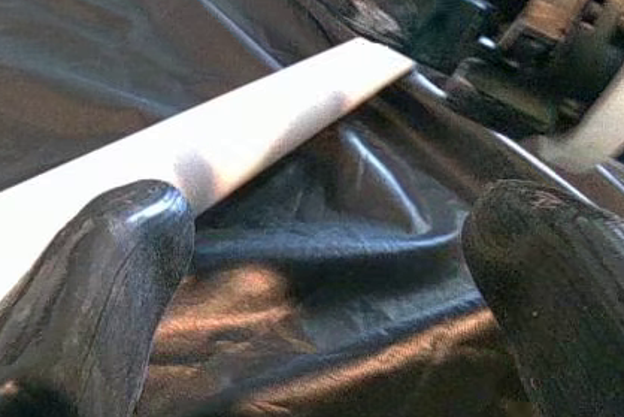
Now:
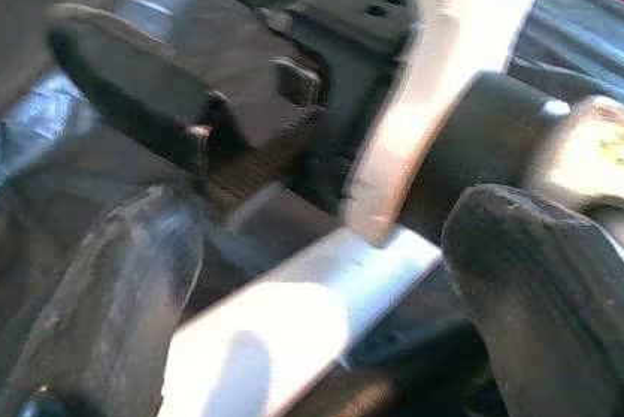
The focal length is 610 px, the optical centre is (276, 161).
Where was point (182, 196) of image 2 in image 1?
on the gripper
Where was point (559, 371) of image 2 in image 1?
on the gripper
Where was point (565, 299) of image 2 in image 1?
on the gripper
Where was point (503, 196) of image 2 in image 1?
on the gripper
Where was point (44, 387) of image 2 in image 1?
on the gripper
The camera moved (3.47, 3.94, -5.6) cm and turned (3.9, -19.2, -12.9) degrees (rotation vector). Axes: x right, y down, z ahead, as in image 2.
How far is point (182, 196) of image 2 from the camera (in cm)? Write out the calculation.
Match in image 1: it moves with the camera, so can't triangulate
Depth by eye ≈ 9.6 cm
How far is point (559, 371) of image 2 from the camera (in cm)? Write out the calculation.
Match in image 1: it moves with the camera, so can't triangulate
Depth by eye ≈ 7.2 cm
